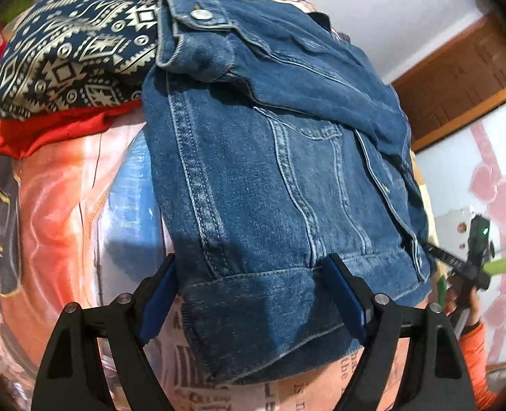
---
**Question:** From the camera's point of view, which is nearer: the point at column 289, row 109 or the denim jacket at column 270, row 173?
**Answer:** denim jacket at column 270, row 173

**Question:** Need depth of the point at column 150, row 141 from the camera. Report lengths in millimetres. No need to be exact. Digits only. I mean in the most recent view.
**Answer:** 116

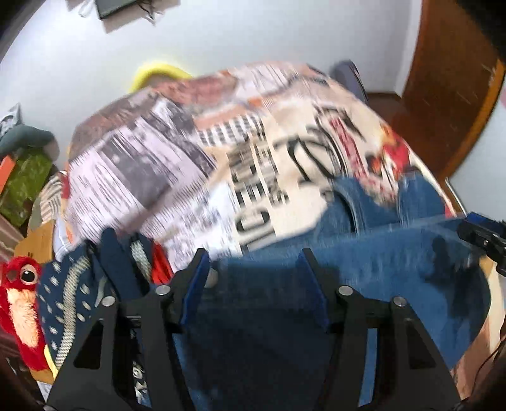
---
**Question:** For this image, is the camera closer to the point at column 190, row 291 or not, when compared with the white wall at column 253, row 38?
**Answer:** yes

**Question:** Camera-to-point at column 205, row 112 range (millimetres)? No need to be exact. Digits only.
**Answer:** 343

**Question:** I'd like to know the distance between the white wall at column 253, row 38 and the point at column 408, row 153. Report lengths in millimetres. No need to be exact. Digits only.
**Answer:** 985

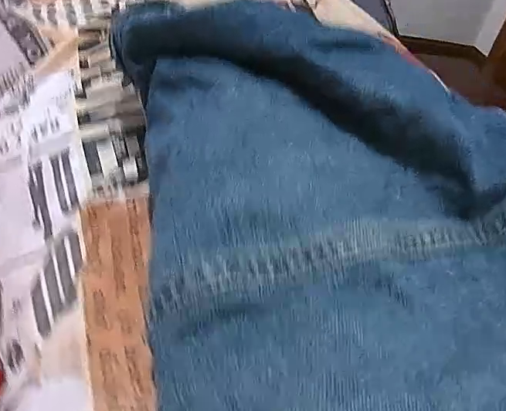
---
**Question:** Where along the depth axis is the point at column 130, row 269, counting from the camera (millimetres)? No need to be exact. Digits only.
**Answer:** 202

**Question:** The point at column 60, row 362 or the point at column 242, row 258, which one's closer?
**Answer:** point at column 242, row 258

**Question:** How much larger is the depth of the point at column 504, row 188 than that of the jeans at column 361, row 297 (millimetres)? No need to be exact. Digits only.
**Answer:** 40

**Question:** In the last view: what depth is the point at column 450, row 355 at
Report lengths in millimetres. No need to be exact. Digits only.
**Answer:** 138

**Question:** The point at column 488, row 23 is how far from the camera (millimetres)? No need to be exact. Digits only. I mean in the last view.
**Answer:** 1926

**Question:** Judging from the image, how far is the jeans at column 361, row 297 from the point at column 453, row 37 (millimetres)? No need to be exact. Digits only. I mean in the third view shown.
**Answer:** 2156

